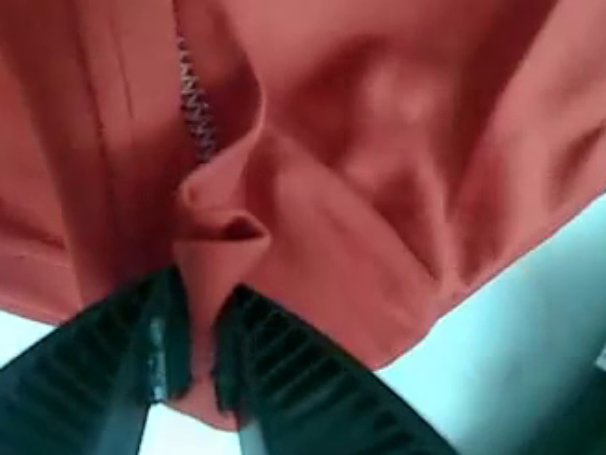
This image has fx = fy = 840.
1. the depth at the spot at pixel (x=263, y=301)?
Approx. 0.131 metres
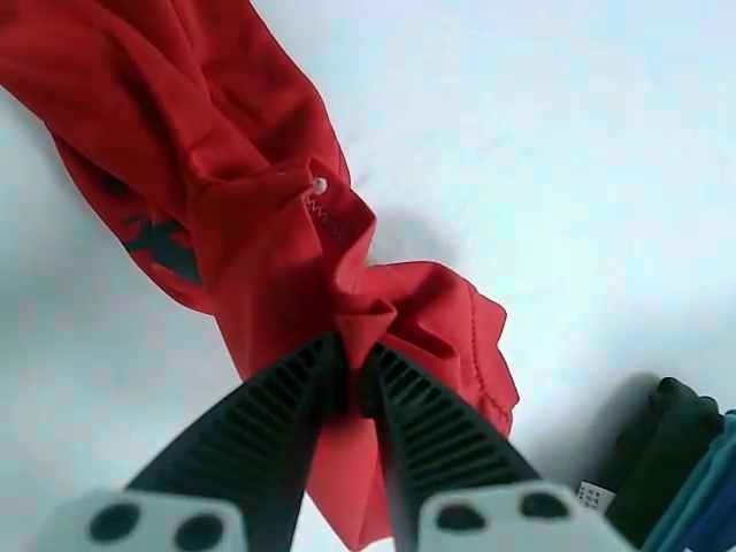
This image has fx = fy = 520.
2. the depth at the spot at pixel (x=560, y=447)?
Approx. 0.264 metres
